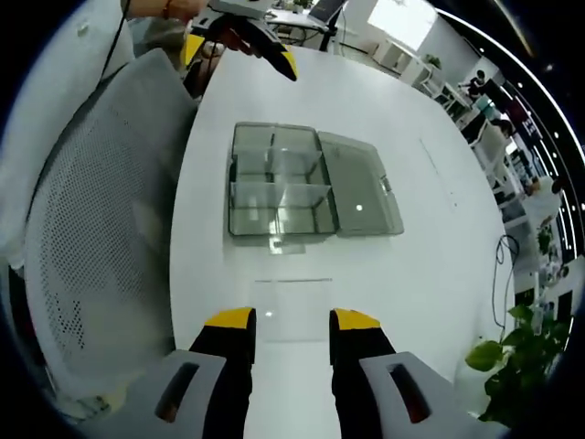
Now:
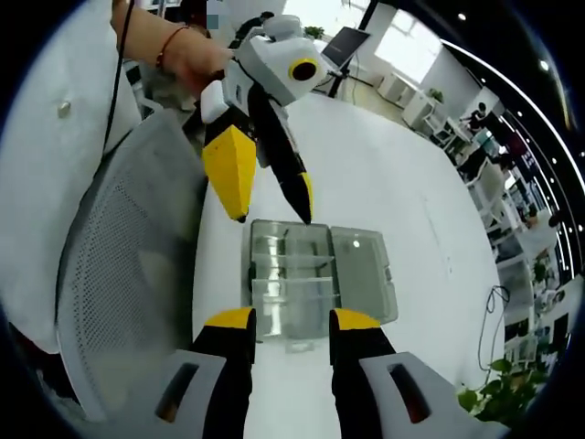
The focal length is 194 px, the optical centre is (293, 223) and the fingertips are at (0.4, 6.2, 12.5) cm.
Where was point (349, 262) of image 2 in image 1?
[341, 166]
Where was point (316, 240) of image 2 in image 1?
[304, 144]
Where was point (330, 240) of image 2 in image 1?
[318, 144]
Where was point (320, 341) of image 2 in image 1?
[313, 246]
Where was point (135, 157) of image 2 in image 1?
[131, 85]
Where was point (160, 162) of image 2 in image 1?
[153, 93]
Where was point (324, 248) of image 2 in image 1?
[312, 150]
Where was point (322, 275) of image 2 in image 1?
[312, 182]
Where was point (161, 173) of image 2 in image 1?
[153, 103]
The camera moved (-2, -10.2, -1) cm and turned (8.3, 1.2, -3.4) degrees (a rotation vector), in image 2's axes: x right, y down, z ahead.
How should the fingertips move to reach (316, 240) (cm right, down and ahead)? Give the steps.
Same point in image 1: (304, 144)
Lens distortion: too large to triangulate
Estimated depth ≈ 31.0 cm
Right of the camera ≈ 3.8 cm
Down from the camera ≈ 2.8 cm
Offset = (right, down, depth) - fingertips = (3.8, 2.8, 31.0) - (0.4, 6.2, 12.5) = (3.4, -3.4, 18.5) cm
Between the fingers? no
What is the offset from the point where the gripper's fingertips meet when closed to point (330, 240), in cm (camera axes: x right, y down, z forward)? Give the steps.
Same point in image 1: (318, 144)
Lens distortion: too large to triangulate
Estimated depth ≈ 28.8 cm
Right of the camera = (x - centre x) · depth / focal length = (330 - 293) · 28.8 / 194 = 5.5 cm
Down from the camera = (y - centre y) · depth / focal length = (240 - 223) · 28.8 / 194 = 2.5 cm
Offset = (right, down, depth) - fingertips = (5.5, 2.5, 28.8) - (0.4, 6.2, 12.5) = (5.1, -3.7, 16.3) cm
Between the fingers? no
